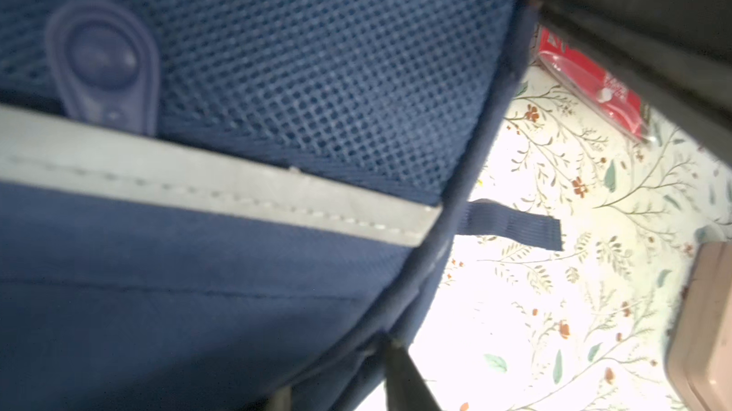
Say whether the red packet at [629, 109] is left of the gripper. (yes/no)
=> no
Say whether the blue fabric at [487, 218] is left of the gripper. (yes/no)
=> no
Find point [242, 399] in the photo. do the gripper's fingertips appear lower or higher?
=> higher
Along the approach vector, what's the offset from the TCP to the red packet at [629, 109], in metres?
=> 0.227 metres
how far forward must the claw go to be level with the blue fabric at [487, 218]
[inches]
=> 4.9 inches
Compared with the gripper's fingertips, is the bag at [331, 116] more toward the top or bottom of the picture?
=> top
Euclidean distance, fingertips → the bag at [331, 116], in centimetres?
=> 7.2 centimetres
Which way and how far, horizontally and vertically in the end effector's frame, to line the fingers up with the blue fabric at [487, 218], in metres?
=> right by 0.114 metres, down by 0.036 metres
